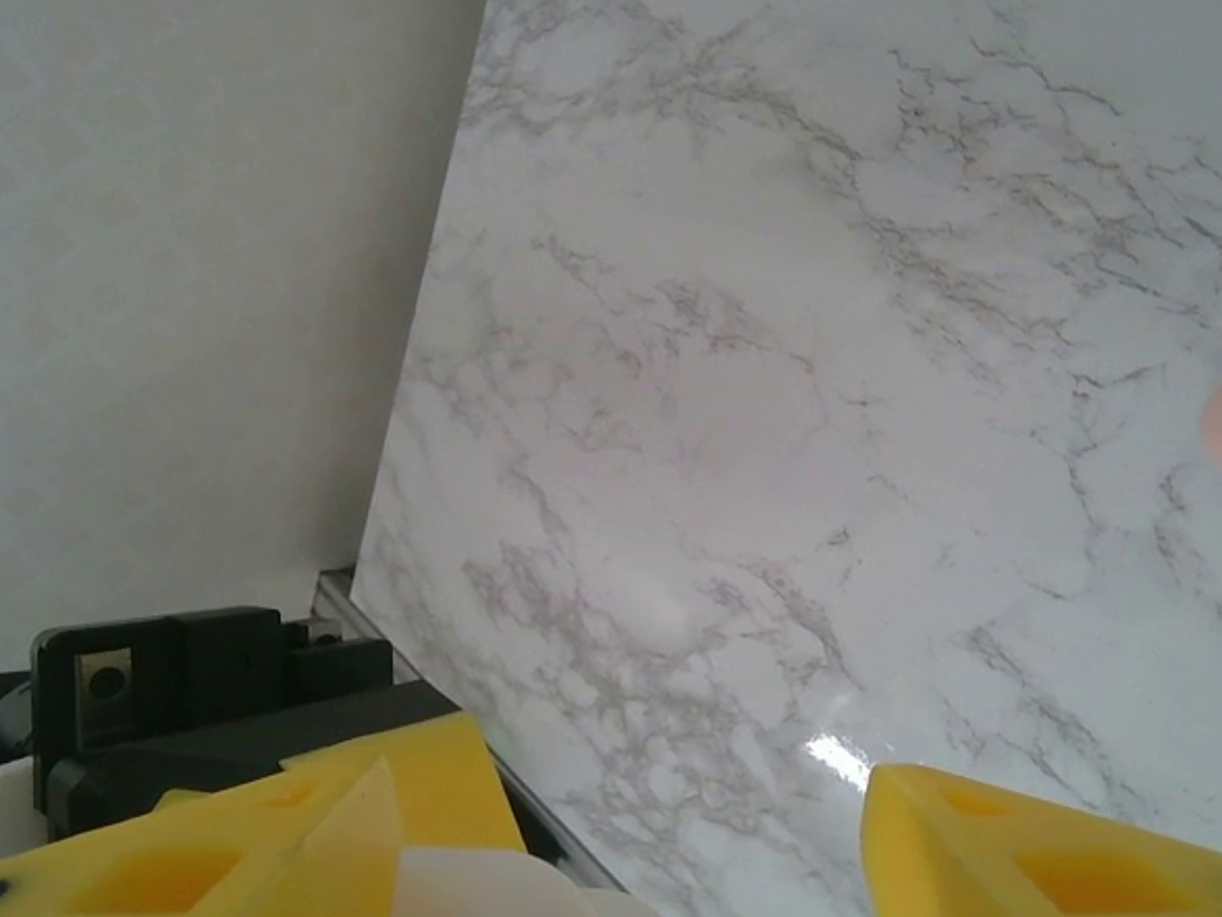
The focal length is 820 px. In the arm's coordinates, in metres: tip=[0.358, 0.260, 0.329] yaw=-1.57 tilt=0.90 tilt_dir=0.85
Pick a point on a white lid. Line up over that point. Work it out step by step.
White lid: at (506, 913)
Spot straight below the gripper: (1180, 625)
Gap right in the picture ≈ -0.008 m
Gap up in the picture ≈ -0.012 m
Picture right, in the arm's axes = (cos(yaw), sin(yaw)) = (cos(-1.57), sin(-1.57)) = (0.001, -1.000)
Picture up, in the arm's axes = (-sin(yaw), cos(yaw)) = (1.000, 0.001)
Move = gap right × picture right + gap up × picture up = -0.008 × (0.001, -1.000) + (-0.012) × (1.000, 0.001) = (-0.012, 0.008) m
Target = tip + move = (0.358, 0.260) + (-0.012, 0.008) = (0.346, 0.268) m
Length of the move = √((-0.012)² + 0.008²) = 0.014 m
Lined up to begin with (within 0.02 m)? 0.014 < 0.02, so yes
